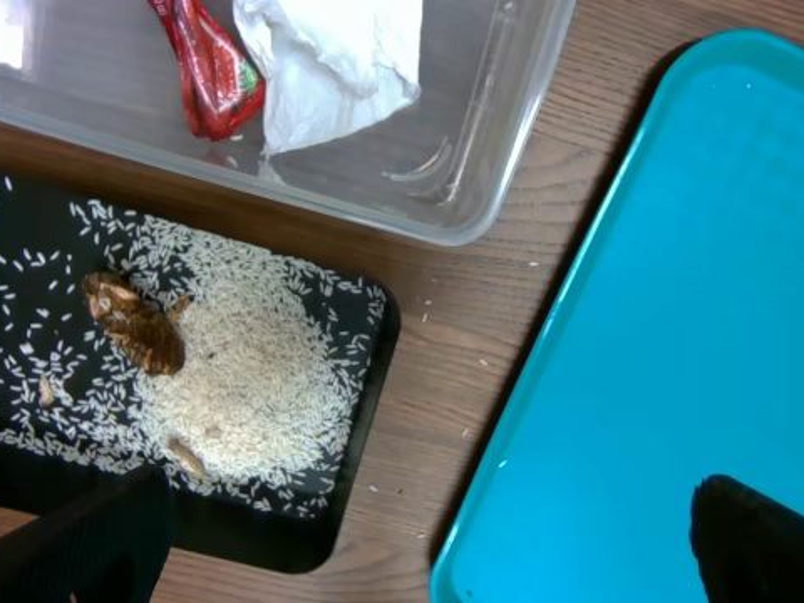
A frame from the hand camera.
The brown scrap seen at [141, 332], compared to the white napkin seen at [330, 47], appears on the left side in the image.
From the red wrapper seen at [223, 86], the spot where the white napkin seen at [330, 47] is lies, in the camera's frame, 6 cm to the right, 1 cm up and 1 cm back.
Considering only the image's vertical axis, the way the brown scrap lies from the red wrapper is down.
